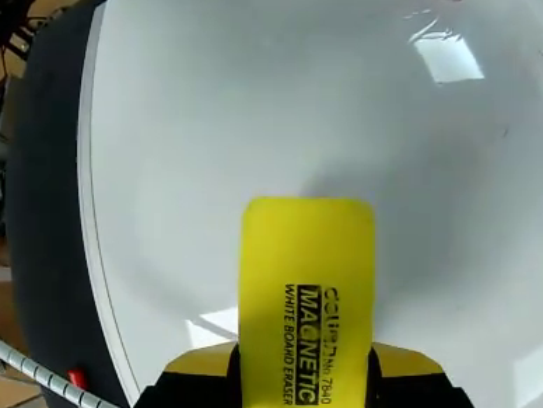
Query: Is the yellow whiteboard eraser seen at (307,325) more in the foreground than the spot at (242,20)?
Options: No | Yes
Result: Yes
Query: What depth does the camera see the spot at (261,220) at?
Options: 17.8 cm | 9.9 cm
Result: 9.9 cm
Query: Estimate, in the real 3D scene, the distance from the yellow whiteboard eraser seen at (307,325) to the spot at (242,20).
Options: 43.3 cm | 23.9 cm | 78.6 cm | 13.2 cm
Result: 23.9 cm
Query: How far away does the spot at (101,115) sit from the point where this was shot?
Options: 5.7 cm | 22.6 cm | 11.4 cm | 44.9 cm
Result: 22.6 cm
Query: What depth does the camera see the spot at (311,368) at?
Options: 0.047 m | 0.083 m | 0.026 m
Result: 0.083 m
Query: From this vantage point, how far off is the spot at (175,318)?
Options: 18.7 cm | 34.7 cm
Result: 18.7 cm
